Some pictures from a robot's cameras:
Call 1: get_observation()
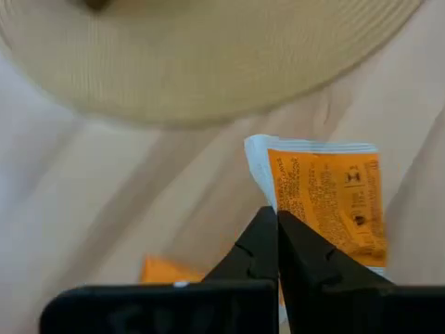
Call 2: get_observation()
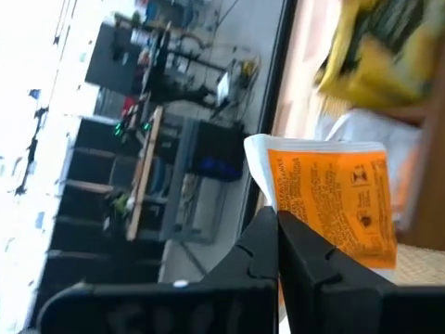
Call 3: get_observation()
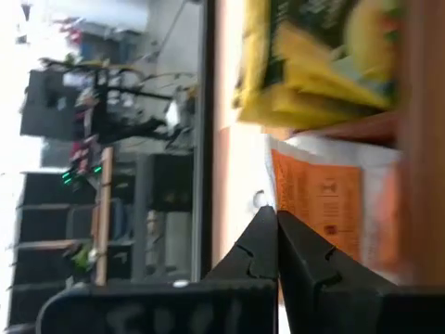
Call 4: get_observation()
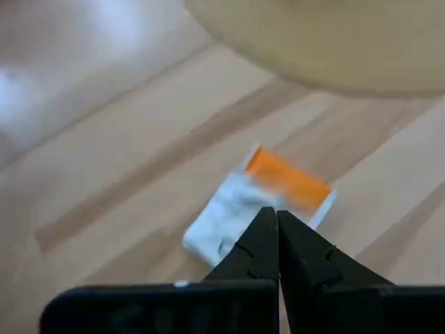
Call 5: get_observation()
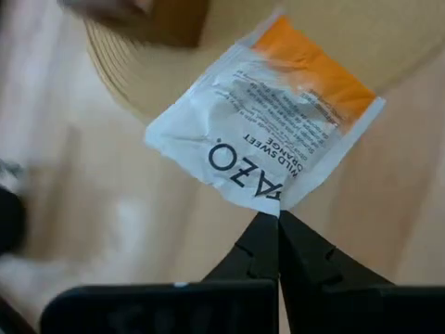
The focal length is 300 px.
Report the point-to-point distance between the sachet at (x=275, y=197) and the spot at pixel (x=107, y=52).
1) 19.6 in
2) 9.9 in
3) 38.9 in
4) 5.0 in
2
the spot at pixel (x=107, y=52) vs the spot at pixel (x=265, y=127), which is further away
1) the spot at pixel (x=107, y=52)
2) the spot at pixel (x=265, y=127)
1
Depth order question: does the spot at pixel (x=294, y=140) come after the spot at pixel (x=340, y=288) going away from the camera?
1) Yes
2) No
1
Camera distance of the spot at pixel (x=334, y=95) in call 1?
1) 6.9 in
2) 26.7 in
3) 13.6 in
1
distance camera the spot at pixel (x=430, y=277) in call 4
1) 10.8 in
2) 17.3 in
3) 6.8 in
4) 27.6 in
3
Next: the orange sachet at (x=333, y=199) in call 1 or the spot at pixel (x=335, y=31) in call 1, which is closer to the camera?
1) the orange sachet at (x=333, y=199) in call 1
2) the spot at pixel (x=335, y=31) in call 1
1
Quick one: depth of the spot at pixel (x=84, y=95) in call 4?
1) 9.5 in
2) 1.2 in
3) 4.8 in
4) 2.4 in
1
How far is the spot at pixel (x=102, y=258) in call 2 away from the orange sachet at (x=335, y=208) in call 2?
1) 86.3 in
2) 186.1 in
2
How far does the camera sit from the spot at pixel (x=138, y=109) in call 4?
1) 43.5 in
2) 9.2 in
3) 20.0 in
2
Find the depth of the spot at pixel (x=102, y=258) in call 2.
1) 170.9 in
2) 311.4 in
1
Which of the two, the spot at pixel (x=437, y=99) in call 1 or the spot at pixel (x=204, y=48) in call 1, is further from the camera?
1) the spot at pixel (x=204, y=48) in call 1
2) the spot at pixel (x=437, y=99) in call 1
1
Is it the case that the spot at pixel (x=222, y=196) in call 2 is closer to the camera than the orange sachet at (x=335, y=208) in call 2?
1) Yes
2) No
2
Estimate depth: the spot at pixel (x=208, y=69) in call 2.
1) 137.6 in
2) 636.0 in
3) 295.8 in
1
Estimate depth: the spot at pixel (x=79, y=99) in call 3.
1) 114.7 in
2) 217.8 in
1
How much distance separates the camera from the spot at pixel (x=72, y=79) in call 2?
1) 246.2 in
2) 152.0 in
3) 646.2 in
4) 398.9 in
2
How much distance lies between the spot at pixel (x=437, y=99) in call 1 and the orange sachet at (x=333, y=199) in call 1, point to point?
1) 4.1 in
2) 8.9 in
1
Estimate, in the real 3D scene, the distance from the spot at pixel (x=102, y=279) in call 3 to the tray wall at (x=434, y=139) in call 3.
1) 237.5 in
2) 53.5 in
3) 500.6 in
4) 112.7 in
4
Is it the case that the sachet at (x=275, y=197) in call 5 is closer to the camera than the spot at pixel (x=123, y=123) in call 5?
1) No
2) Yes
2
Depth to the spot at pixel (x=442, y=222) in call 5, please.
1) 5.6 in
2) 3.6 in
1
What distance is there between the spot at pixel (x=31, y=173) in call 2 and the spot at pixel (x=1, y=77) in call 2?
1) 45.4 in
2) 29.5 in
1
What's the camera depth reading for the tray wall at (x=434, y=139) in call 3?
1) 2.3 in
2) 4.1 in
2
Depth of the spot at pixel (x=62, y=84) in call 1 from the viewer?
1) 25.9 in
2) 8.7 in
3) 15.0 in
2
